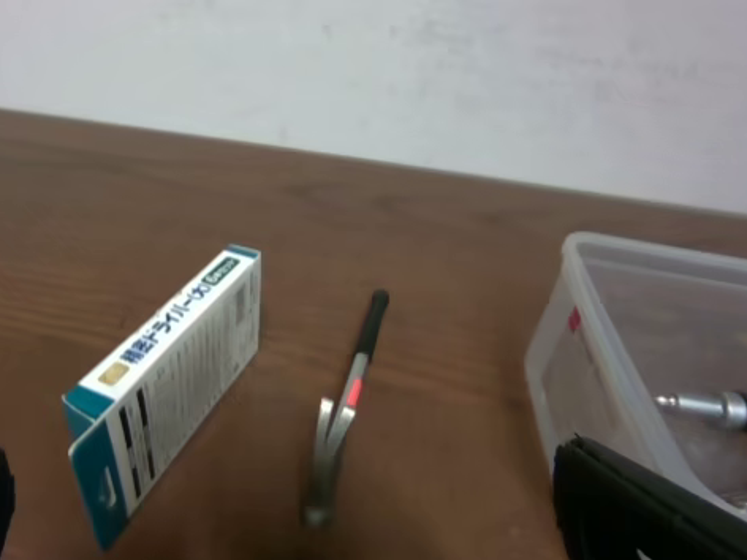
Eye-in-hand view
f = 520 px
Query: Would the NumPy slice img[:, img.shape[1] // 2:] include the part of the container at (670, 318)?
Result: yes
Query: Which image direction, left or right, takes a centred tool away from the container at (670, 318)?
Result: left
